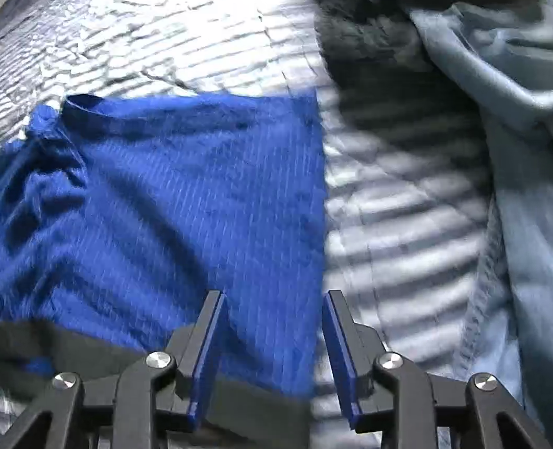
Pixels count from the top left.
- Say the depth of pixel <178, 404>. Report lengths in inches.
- 2.6 in or so.
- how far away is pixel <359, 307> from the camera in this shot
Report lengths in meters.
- About 0.153 m.
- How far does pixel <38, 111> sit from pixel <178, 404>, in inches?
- That's roughly 11.7 in.
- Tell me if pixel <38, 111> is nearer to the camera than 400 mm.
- yes
